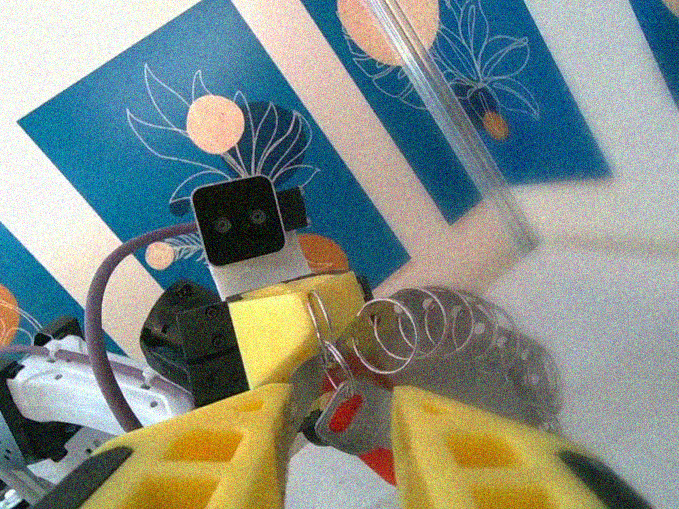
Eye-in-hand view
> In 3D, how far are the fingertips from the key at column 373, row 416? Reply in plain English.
Around 1.6 in to the key at column 373, row 416.
